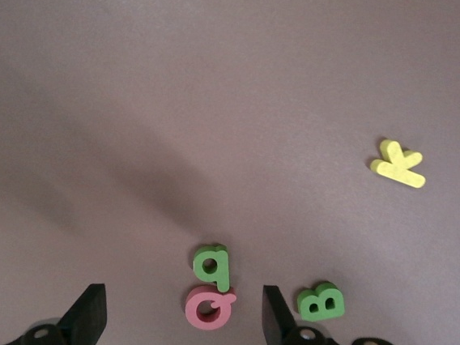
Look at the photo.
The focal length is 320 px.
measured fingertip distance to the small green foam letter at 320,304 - 110mm
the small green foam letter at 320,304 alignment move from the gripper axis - Right: 93mm, down: 24mm
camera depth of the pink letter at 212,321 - 224mm
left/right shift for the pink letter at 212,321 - Right: 17mm
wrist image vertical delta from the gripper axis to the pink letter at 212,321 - Down: 39mm
